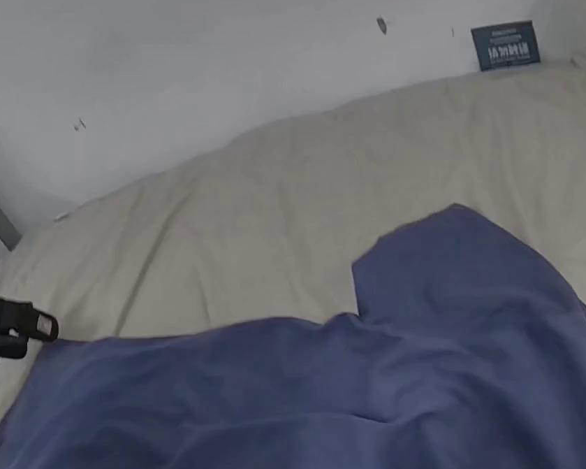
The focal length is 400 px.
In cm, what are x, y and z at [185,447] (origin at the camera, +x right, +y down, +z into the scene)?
(-8.3, 16.2, 26.7)

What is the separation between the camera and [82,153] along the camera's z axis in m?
1.260

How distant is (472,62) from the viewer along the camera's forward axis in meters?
0.944

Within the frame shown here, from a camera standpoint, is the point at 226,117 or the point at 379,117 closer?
the point at 379,117

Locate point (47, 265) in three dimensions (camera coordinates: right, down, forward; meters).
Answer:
(-0.579, 0.052, 0.825)

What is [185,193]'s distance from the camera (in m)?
0.814

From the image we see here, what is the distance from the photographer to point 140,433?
0.961ft

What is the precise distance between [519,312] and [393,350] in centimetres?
9.7

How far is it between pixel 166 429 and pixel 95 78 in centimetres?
117.9

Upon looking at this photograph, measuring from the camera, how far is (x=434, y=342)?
0.868 feet

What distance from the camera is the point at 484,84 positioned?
0.774m

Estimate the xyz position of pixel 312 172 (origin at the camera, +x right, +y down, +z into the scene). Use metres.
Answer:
(0.032, -0.100, 0.644)

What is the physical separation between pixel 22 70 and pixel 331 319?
1.398 meters

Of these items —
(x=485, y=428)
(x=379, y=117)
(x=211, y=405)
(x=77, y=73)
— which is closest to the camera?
(x=485, y=428)

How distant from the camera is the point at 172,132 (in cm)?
118.4

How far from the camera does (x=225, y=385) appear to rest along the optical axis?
30.8cm

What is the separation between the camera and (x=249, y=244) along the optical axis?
0.509m

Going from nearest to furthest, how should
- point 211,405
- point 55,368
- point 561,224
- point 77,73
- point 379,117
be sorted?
point 211,405 < point 561,224 < point 55,368 < point 379,117 < point 77,73

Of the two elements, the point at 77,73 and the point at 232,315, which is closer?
the point at 232,315

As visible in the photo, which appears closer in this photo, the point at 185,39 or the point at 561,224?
the point at 561,224

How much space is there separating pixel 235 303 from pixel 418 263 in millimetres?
194

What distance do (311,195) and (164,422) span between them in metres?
0.372

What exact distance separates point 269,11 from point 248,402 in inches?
39.09
